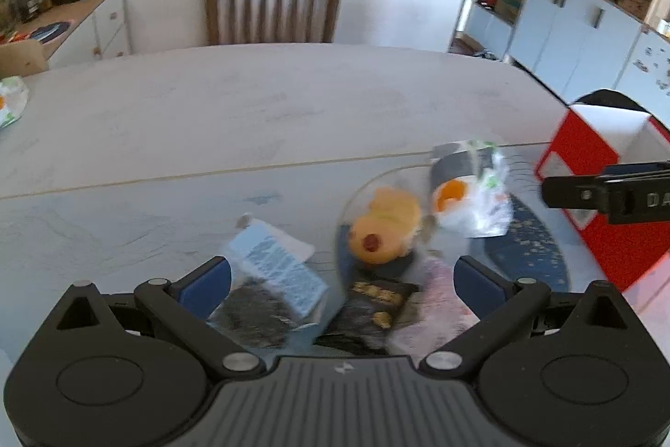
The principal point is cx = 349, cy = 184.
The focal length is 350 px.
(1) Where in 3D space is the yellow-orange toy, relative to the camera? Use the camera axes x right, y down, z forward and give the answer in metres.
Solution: (0.029, 0.044, 0.253)
